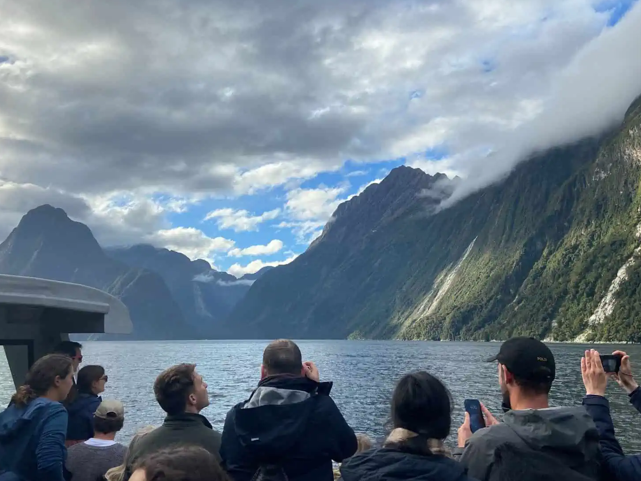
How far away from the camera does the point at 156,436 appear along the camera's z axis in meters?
4.35

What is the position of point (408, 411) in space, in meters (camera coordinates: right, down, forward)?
(0.51, 0.98, 3.31)

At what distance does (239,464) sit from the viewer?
4.10 metres

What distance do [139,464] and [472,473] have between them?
6.52 ft

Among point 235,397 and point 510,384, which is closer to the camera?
point 510,384

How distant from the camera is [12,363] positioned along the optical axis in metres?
8.88

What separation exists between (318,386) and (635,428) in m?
40.5

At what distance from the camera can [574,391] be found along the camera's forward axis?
5372 cm

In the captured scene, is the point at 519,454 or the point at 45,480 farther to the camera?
the point at 45,480

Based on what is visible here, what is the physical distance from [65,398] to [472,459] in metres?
4.44

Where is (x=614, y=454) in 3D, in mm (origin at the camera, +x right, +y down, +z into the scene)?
(1783, 1300, 3513)

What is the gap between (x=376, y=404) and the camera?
161ft

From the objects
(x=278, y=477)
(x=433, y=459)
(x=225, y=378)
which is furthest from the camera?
(x=225, y=378)

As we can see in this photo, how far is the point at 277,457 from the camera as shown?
4045 millimetres

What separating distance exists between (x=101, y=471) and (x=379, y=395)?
2046 inches

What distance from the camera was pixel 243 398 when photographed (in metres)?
48.0

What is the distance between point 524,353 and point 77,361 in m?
5.80

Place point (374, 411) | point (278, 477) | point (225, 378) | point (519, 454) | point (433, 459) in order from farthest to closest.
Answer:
point (225, 378) > point (374, 411) > point (278, 477) > point (433, 459) > point (519, 454)

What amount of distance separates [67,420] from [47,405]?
0.28m

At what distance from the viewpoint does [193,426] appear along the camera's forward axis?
14.7 feet

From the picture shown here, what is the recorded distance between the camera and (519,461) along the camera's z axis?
254cm

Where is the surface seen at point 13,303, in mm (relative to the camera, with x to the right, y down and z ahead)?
(-3902, 799, 7204)

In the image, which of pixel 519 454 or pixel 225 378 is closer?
pixel 519 454
